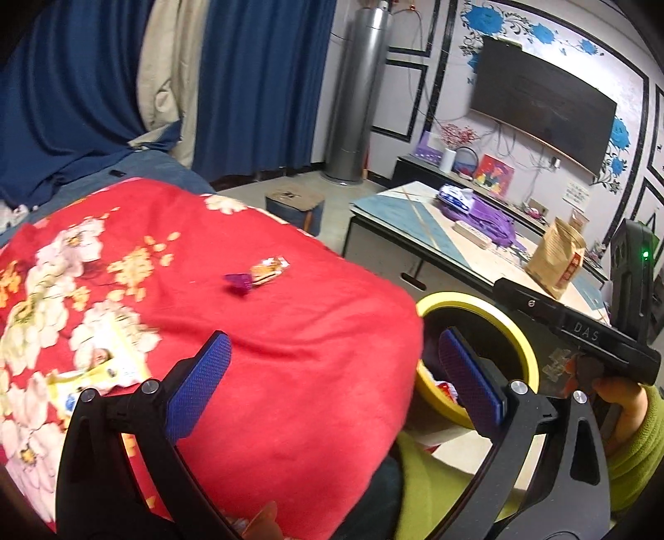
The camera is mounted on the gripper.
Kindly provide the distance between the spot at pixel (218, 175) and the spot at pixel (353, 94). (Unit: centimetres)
132.9 cm.
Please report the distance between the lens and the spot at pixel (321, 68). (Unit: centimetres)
169.8 cm.
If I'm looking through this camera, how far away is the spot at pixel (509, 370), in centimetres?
37.1 cm.
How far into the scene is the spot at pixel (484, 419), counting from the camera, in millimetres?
62 mm.
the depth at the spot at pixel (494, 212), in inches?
40.3 in.
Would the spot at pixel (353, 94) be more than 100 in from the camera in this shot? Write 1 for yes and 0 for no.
0
